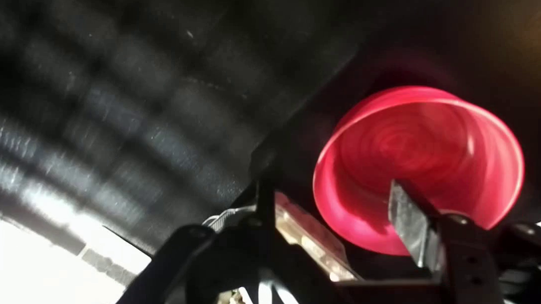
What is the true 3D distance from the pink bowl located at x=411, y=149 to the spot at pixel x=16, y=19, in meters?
0.284 m
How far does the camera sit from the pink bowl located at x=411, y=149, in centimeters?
25.1 cm
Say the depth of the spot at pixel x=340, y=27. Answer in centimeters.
22.9 cm
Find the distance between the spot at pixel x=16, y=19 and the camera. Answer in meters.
0.251 m
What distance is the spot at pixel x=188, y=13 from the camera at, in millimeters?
236 mm
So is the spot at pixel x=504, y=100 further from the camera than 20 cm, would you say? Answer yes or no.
yes
